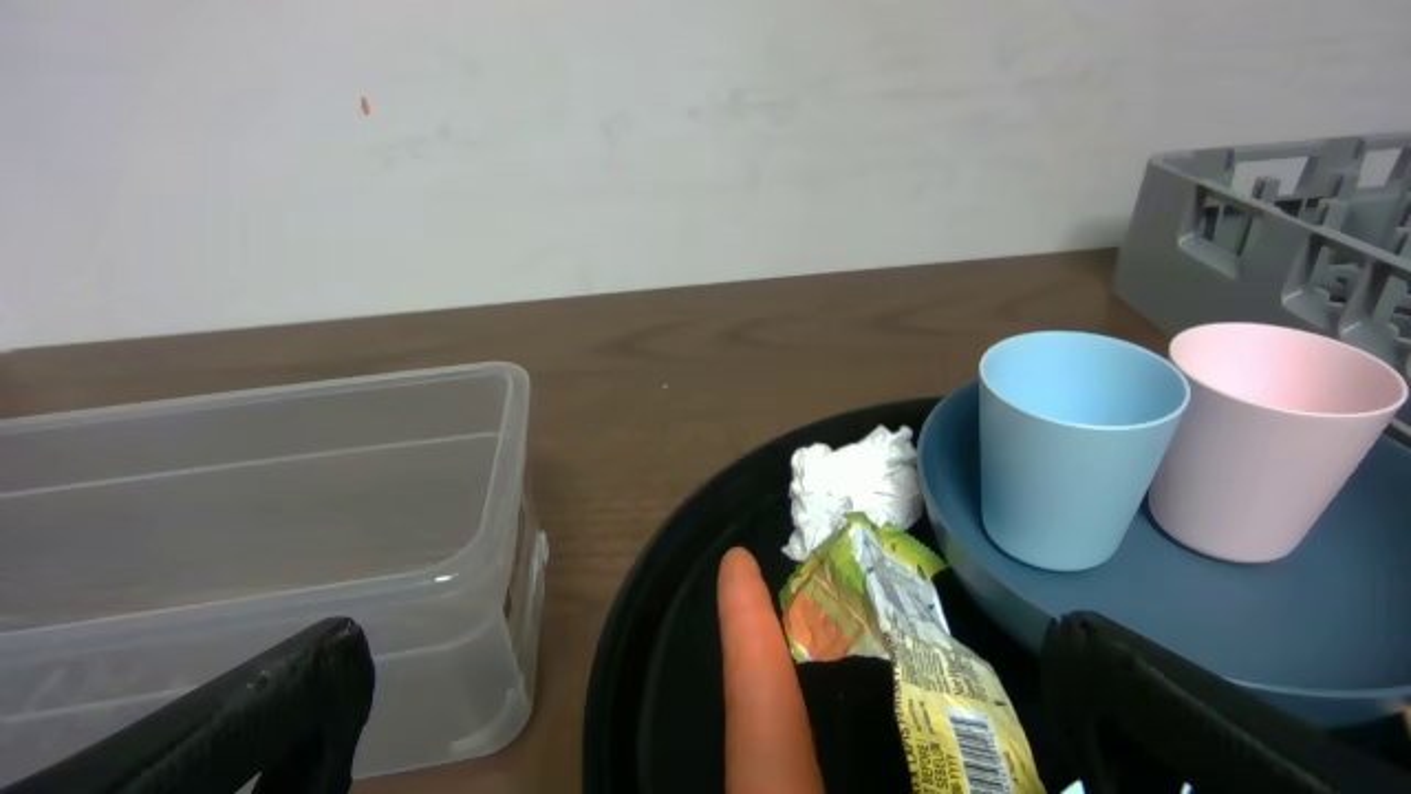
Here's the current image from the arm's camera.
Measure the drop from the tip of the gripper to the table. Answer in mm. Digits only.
166
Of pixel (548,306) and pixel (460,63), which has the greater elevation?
pixel (460,63)
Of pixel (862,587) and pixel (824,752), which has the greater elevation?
pixel (862,587)
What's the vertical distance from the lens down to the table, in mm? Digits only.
245
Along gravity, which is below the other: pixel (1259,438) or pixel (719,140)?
pixel (1259,438)
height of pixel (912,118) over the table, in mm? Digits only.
124
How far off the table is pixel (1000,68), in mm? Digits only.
156
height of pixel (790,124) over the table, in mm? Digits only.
127
